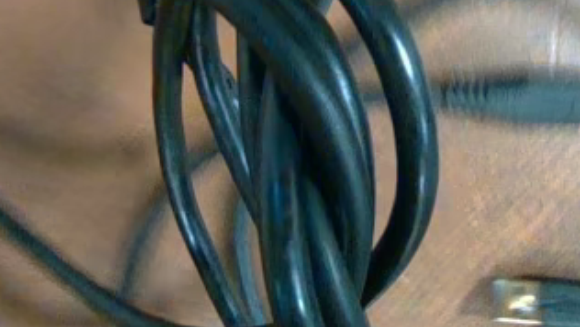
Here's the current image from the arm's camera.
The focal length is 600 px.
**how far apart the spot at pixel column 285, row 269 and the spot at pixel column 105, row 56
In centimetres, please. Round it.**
11 centimetres

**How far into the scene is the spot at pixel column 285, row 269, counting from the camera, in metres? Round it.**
0.08 metres

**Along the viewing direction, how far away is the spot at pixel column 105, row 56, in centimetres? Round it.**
17 centimetres

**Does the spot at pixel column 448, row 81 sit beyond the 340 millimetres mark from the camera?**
nope

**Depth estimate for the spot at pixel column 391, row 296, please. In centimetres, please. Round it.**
17 centimetres

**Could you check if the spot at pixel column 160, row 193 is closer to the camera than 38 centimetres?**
yep

